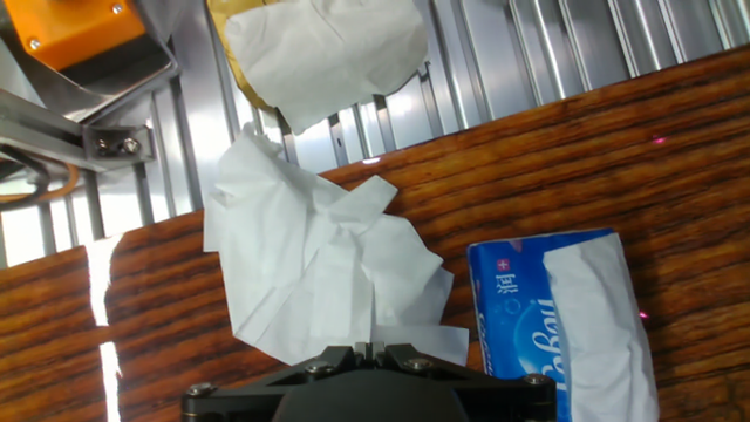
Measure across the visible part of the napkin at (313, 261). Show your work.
Actual size ~ 19.4 cm
Edges: (205, 217), (440, 314)
Apparent size = sqrt((440 - 205)**2 + (314 - 217)**2) = 254 px
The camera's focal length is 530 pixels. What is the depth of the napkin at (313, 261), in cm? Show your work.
Distance = focal length * actual size / apparent size = 530 * 19.4 / 254 = 40.5 cm
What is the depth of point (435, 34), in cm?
43.1
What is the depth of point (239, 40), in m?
0.369
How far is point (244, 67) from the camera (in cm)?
36.9
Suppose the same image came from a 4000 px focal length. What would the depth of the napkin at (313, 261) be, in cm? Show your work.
Distance = focal length * actual size / apparent size = 4000 * 19.4 / 254 = 305.5 cm
